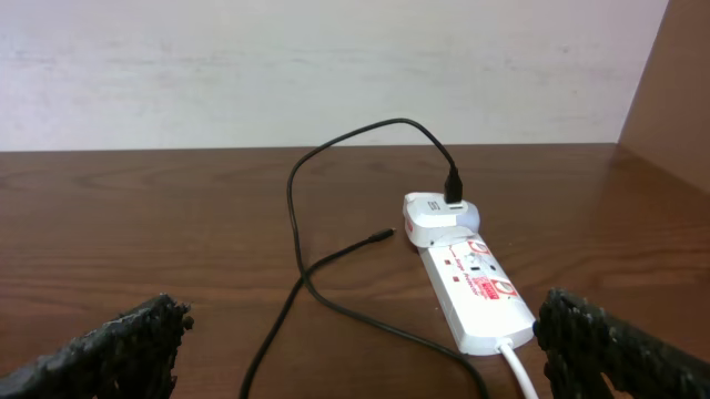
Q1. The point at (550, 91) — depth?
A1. Around 60.0cm.

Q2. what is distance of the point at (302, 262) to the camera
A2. Around 36.2cm.

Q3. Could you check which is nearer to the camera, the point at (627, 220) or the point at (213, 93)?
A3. The point at (627, 220).

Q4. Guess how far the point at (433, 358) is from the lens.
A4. Around 27.1cm.

